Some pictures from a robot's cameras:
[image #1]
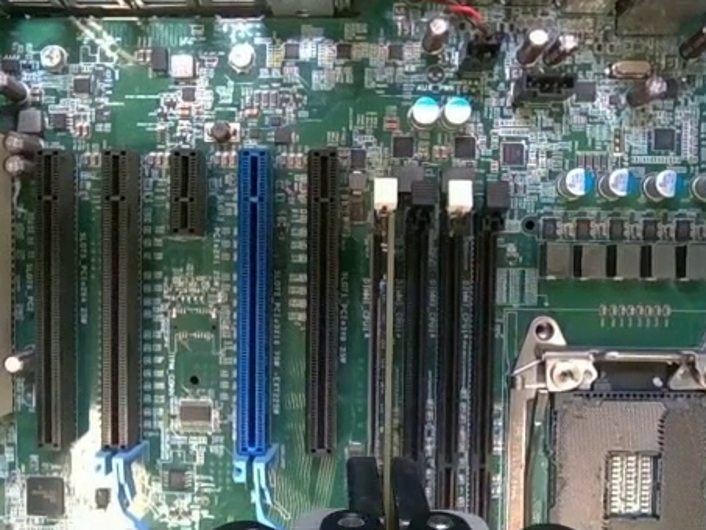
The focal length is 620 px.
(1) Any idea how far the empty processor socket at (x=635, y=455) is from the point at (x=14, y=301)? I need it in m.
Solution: ~0.20 m
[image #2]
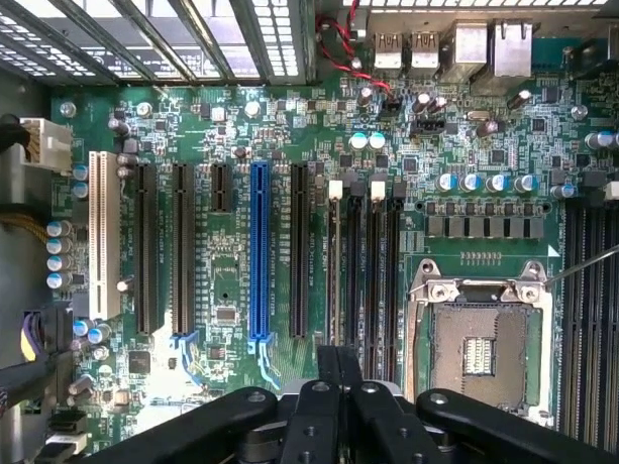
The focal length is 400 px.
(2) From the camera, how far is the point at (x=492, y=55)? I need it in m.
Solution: ~0.18 m
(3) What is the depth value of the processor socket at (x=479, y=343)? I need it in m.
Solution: ~0.21 m
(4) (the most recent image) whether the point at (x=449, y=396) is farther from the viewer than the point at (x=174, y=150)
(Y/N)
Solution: N
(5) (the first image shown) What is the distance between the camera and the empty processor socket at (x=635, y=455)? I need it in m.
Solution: ~0.19 m
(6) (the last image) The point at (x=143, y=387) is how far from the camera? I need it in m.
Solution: ~0.21 m
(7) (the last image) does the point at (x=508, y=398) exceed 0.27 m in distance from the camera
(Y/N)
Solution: N
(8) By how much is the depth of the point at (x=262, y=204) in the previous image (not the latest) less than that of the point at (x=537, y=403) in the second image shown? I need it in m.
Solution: 0.03 m
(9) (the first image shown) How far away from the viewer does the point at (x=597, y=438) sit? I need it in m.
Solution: ~0.19 m
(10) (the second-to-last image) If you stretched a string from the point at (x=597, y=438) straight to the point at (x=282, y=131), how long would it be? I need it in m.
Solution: ~0.13 m
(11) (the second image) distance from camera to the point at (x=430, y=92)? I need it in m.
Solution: ~0.21 m
